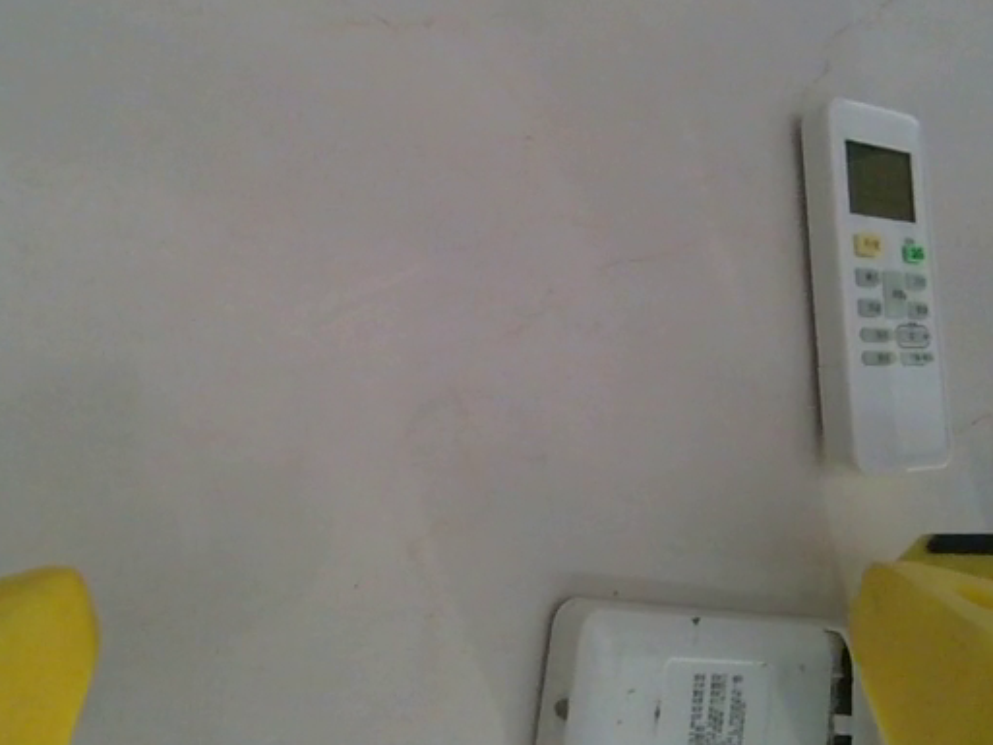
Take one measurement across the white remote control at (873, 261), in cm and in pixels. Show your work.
Physical span ~ 12.9 cm
Endpoints: (862, 105), (888, 470)
Span in the image = sqrt((888 - 862)**2 + (470 - 105)**2) = 366 px
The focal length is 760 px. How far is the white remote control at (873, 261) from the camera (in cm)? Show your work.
Distance from the camera = focal length * physical span / span in the image = 760 * 12.9 / 366 = 26.8 cm
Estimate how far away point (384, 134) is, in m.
0.201
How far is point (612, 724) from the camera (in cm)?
19.3
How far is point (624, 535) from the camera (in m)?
0.222
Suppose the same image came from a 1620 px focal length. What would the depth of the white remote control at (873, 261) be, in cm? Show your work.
Distance from the camera = focal length * physical span / span in the image = 1620 * 12.9 / 366 = 57.1 cm
